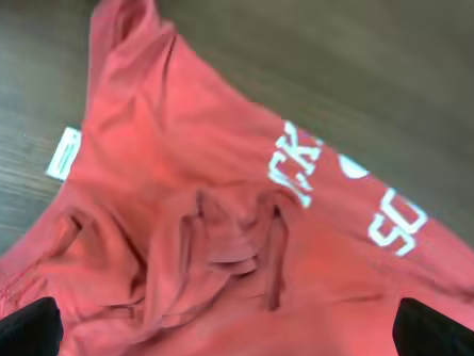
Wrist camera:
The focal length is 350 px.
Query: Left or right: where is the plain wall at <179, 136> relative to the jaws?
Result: Not in the image.
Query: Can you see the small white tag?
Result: Yes.
